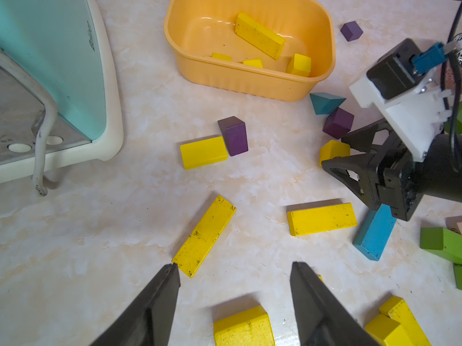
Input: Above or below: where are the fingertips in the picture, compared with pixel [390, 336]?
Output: In the picture, the fingertips are above pixel [390, 336].
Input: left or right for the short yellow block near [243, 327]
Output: I'm going with right.
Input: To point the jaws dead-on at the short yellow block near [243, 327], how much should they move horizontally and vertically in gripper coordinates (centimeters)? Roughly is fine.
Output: Move 1 cm to the right and 14 cm down.
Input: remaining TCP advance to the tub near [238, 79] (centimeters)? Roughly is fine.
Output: Roughly 24 cm ahead of the tips.
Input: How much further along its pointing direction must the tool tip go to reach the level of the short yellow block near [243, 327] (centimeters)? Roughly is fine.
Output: I'd say 4 cm.
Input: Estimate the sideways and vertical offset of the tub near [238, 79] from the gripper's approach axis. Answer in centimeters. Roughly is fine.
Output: To line the gripper up with the tub near [238, 79] in its own frame, it should move 1 cm to the right and 7 cm up.
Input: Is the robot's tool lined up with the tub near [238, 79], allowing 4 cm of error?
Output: Nope
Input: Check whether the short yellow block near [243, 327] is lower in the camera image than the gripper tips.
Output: Yep.
